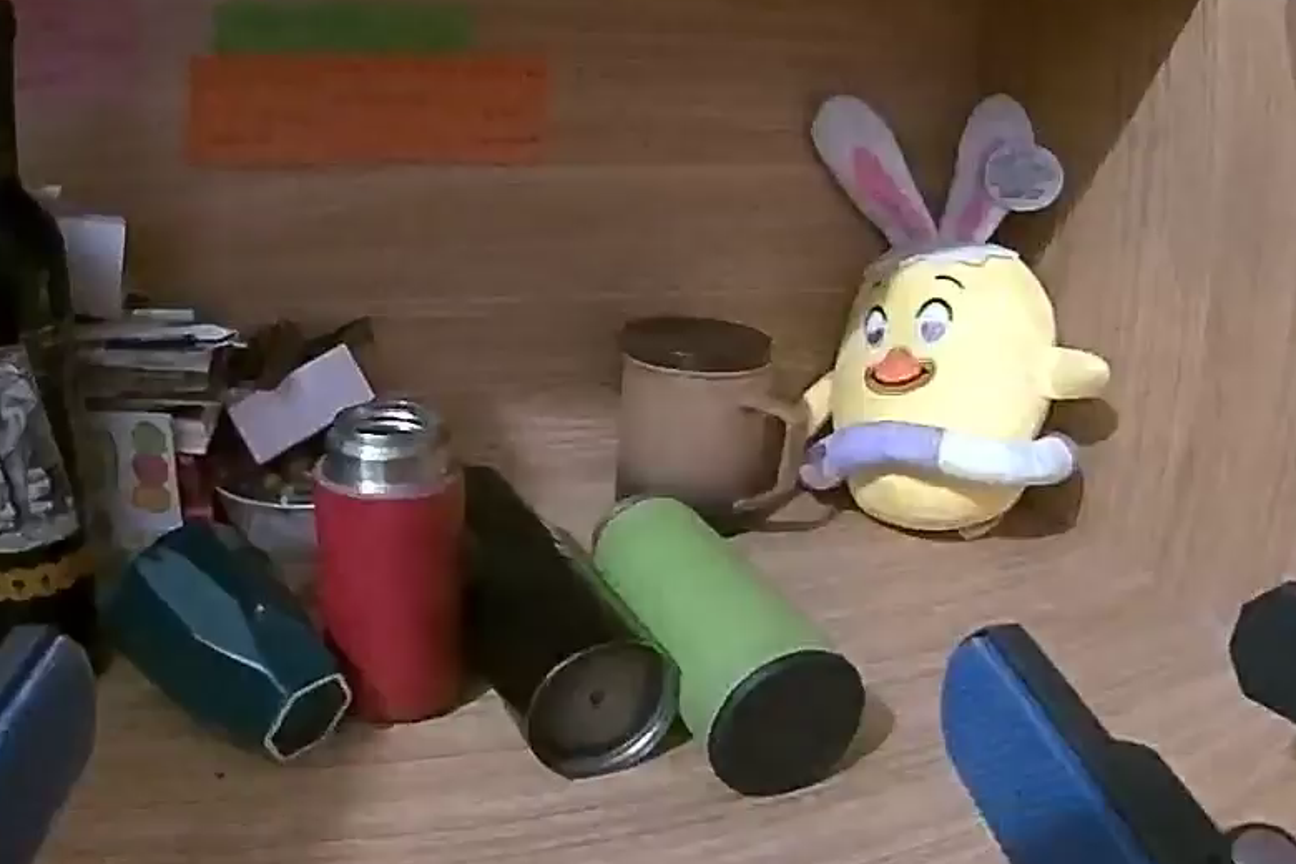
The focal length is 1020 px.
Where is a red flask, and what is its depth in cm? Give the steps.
Position in the image: (384, 565)
Edges: (316, 561), (462, 561)
Apparent size = 462 − 316 = 146 px
True size ≈ 5.8 cm
Depth = focal length × true size / apparent size = 1020 × 5.8 / 146 = 40.5 cm
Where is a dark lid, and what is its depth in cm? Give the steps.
Position in the image: (698, 341)
Edges: (622, 344), (770, 344)
Apparent size = 770 − 622 = 148 px
True size ≈ 8.8 cm
Depth = focal length × true size / apparent size = 1020 × 8.8 / 148 = 60.6 cm
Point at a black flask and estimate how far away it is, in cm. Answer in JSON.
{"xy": [564, 642], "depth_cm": 37.4}
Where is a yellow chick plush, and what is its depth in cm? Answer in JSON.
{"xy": [951, 419], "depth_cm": 54.3}
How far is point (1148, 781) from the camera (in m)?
0.075
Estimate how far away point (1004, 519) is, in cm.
61.4
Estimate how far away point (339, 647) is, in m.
0.401
